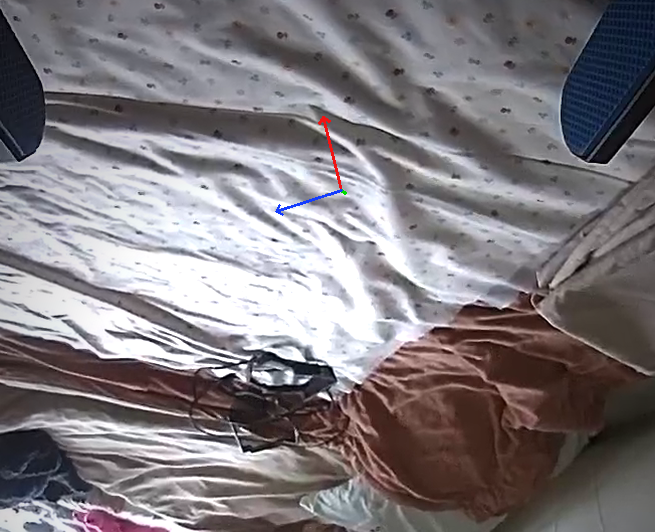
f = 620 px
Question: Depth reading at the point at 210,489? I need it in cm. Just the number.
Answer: 151.4

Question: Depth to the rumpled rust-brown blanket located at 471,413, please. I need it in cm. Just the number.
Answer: 102.6

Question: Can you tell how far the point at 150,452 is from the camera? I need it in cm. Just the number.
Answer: 142.0

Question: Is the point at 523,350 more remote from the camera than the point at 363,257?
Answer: Yes

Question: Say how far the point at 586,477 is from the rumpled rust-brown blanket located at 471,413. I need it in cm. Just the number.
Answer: 33.0

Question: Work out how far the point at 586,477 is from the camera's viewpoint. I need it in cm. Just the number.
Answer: 111.5

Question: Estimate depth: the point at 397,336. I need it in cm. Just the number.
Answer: 83.4

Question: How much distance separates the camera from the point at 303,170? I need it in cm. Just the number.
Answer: 51.3

